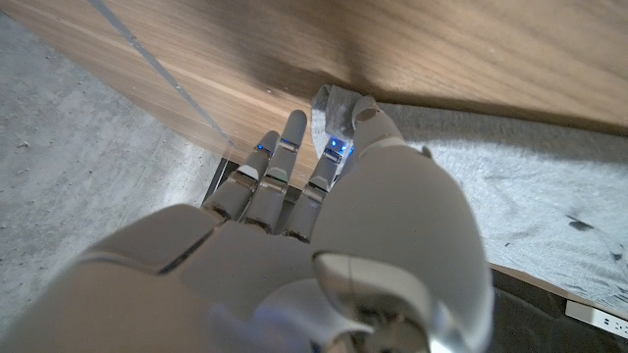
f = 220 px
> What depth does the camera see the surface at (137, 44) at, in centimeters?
about 20.0 centimeters
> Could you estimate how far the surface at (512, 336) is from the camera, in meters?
about 0.670 meters
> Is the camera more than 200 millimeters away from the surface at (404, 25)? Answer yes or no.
no
